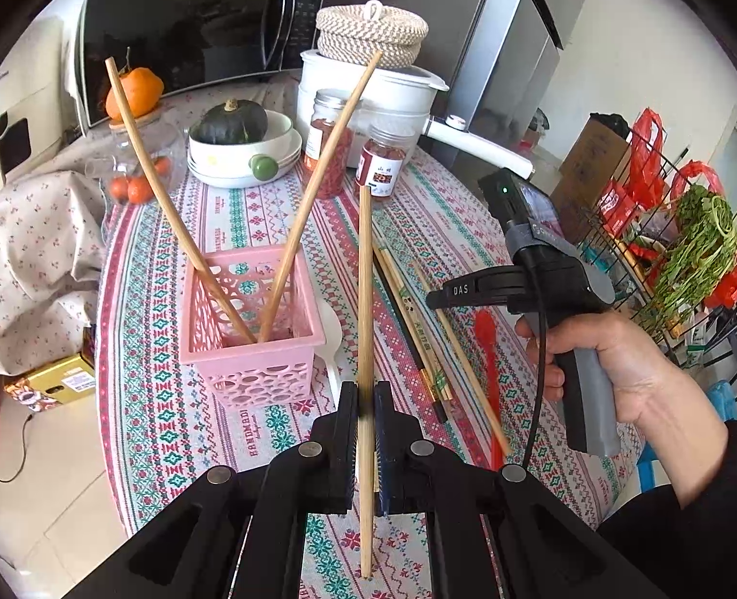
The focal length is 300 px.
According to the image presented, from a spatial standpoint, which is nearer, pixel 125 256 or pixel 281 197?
pixel 125 256

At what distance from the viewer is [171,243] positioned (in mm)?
291

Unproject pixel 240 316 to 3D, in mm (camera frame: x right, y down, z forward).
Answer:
(-95, 12, 206)

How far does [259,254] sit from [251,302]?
4.6 cm

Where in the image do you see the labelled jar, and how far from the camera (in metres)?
(383, 161), 0.347 metres

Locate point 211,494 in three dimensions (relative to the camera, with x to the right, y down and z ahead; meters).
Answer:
(-0.038, 0.046, 0.052)

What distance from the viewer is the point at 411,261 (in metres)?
0.360

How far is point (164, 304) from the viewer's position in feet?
0.800

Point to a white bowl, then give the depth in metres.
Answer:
(241, 158), 0.321 metres

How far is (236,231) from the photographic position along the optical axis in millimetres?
325

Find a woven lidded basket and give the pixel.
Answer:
[370, 30]

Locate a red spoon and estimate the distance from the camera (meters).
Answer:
(489, 346), 0.299 meters

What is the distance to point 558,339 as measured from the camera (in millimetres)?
162

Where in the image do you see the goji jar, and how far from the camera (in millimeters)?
[339,168], 367 millimeters

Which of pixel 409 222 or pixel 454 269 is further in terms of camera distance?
pixel 409 222

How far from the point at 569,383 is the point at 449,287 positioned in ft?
0.382

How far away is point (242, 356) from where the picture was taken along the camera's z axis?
142 millimetres

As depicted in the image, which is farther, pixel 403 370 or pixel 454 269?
pixel 454 269

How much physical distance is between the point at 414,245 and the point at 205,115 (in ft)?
1.160

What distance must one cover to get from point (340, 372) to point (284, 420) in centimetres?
6.4

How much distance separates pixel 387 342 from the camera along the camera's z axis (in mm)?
279

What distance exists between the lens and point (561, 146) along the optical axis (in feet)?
7.020

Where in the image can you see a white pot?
(370, 90)
